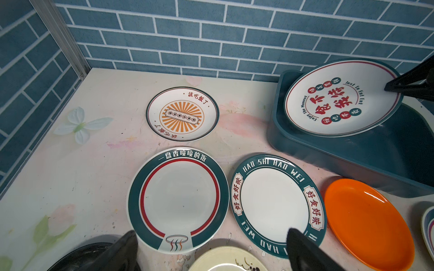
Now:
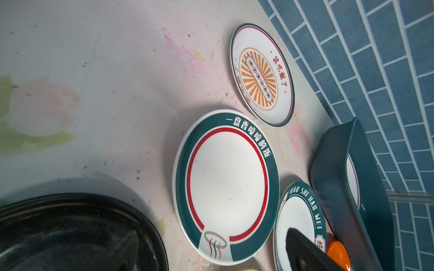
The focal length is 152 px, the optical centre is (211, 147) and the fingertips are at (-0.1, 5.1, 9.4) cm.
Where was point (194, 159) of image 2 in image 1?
[144, 197]
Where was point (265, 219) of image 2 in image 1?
[220, 205]
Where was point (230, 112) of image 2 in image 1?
[158, 154]
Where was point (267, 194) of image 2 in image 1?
[217, 185]
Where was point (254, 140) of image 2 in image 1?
[189, 157]
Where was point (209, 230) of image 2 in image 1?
[170, 234]
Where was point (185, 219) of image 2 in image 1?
[145, 236]
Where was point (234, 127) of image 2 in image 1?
[168, 160]
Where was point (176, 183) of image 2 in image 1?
[129, 217]
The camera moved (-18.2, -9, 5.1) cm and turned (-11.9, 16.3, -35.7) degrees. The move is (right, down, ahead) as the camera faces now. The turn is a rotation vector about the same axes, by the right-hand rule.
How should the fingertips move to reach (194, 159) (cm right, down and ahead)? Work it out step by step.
Match in image 1: (144, 197)
Lens distortion: small
Corrected for the turn = (144, 197) rotated by (11.9, -16.3, 35.7) degrees = (76, 101)
Shift in x = 76 − 194 = -118 px
Pixels from centre = 76 − 211 = -135 px
Depth = (focal length × move right − pixels from centre × move ahead) ÷ shift = (152 × (-18.2) − (-135) × 5.1) ÷ (-118) = (-2766.4 − (-688.5)) ÷ (-118) = -2077.9 ÷ (-118) = 17.6 cm
Right of the camera = (x − centre x) × depth ÷ focal length = (194 − 211) × 17.6 ÷ 152 = -2.0 cm
Down from the camera = (y − centre y) × depth ÷ focal length = (159 − 147) × 17.6 ÷ 152 = 1.4 cm
Offset = (right, down, depth) − fingertips = (-2.0, 1.4, 17.6) − (-0.1, 5.1, 9.4) = (-1.9, -3.7, 8.2) cm
Between the fingers? no
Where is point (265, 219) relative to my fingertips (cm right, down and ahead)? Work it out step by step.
Match in image 1: (220, 205)
Lens distortion: small
Corrected for the turn = (220, 205) rotated by (11.9, -16.3, 35.7) degrees = (153, 156)
Shift in x = 153 − 265 = -112 px
Pixels from centre = 153 − 211 = -58 px
Depth = (focal length × move right − pixels from centre × move ahead) ÷ shift = (152 × (-18.2) − (-58) × 5.1) ÷ (-112) = (-2766.4 − (-295.8)) ÷ (-112) = -2470.6 ÷ (-112) = 22.1 cm
Right of the camera ≈ 7.9 cm
Down from the camera ≈ 9.7 cm
Offset = (right, down, depth) − fingertips = (7.9, 9.7, 22.1) − (-0.1, 5.1, 9.4) = (8.0, 4.6, 12.7) cm
Between the fingers? no
